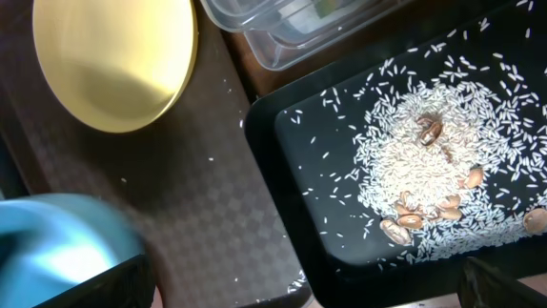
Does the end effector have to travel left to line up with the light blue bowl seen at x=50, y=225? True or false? true
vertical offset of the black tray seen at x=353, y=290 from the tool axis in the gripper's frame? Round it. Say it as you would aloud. down fourteen centimetres
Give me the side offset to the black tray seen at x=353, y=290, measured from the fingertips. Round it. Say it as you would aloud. right four centimetres
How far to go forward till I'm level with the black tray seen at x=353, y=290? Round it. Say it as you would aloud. thirteen centimetres
